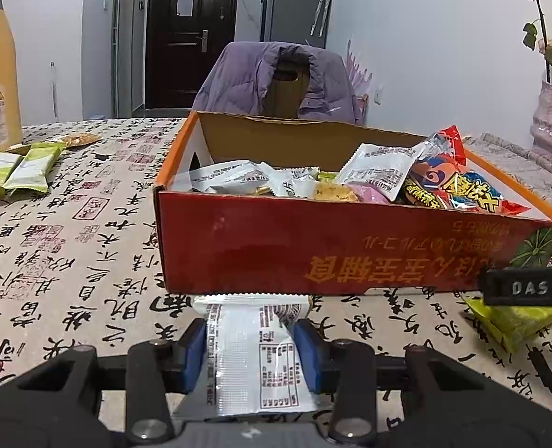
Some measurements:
Which sits closer to the camera, the point at (351, 31) or the red box at (349, 252), in this frame? Return JSON. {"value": "red box at (349, 252)"}
Which sits closer to the camera, the point at (122, 61) or the white packet at (255, 351), in this frame? Return JSON. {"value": "white packet at (255, 351)"}
Which sits closer to the camera, the point at (379, 68) or the point at (415, 30), in this frame? Return JSON. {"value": "point at (415, 30)"}
Which sits closer to the camera, the point at (39, 431) or the point at (474, 241), in this frame? Return JSON. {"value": "point at (39, 431)"}
What is the distance between the camera and the point at (473, 364)? I need it in centimeters. Return JSON. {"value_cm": 17.5}
Determine the distance from the white packet at (255, 351) to the red box at (349, 252). I need it in centimeters. Return JSON. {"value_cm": 9.9}
If I drew a straight line from the point at (379, 68) to the point at (39, 431), how long would it be? I need it in centimeters. Return JSON. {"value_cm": 212.9}
